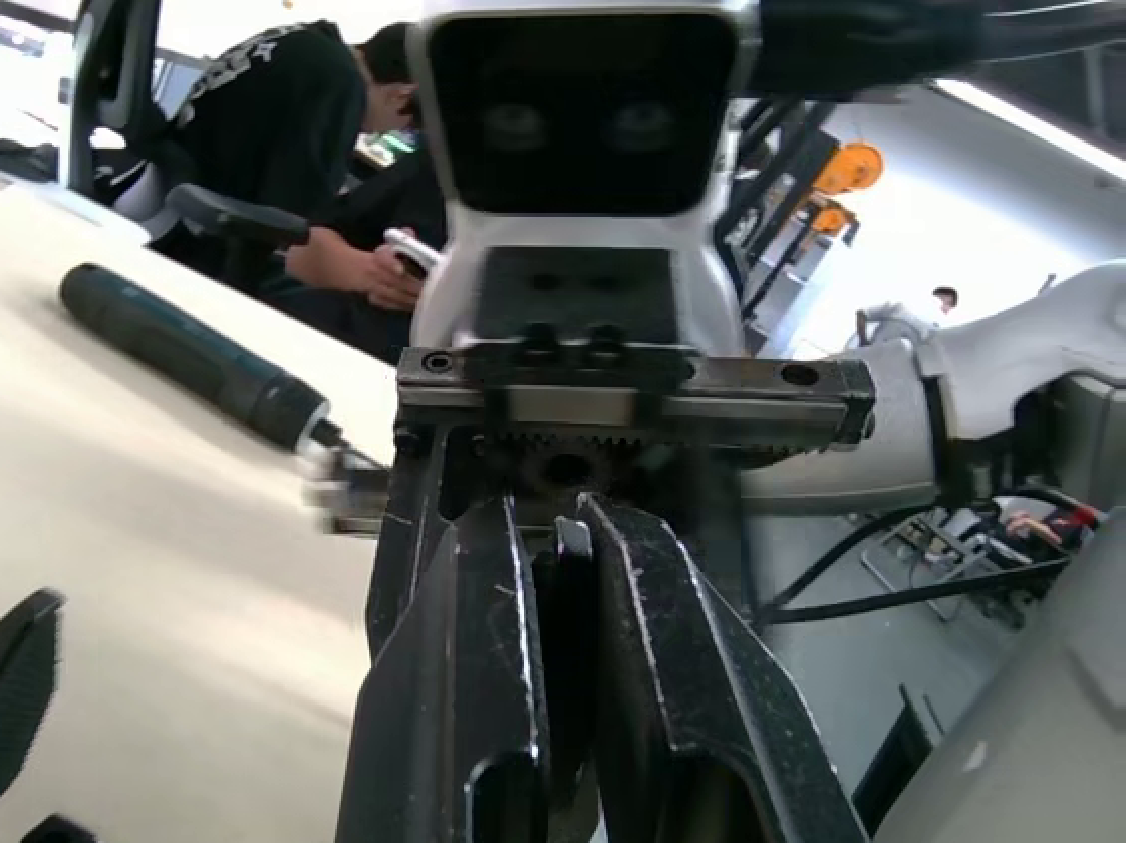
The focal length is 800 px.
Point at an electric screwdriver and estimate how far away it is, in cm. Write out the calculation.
Pixel: (267, 400)
Edges: (187, 389), (220, 334)
Apparent size = sqrt((220 - 187)**2 + (389 - 334)**2) = 64 px
Actual size ~ 3.8 cm
Distance from the camera = focal length * actual size / apparent size = 800 * 3.8 / 64 = 47.5 cm
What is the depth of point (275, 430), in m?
0.465
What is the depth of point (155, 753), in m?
0.249
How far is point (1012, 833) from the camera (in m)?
0.255
